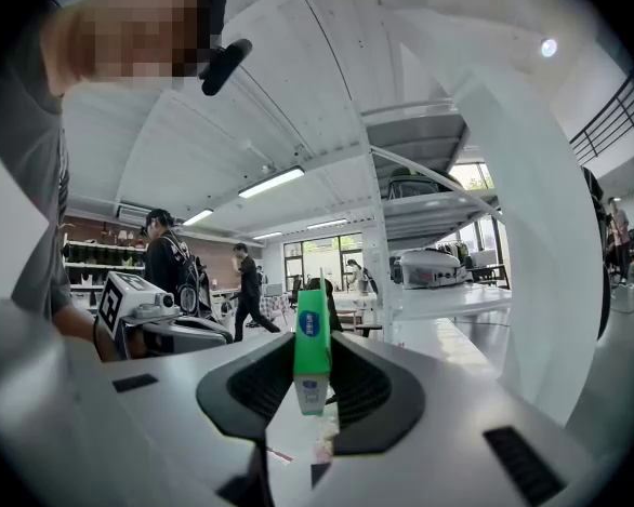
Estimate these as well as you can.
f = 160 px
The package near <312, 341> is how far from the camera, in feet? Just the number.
0.3
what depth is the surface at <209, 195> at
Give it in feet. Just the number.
10.0
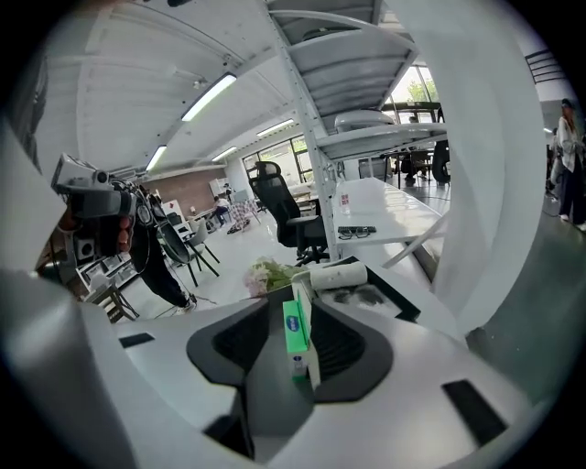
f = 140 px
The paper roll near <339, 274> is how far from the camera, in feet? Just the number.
0.6
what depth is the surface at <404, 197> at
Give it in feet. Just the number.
2.9
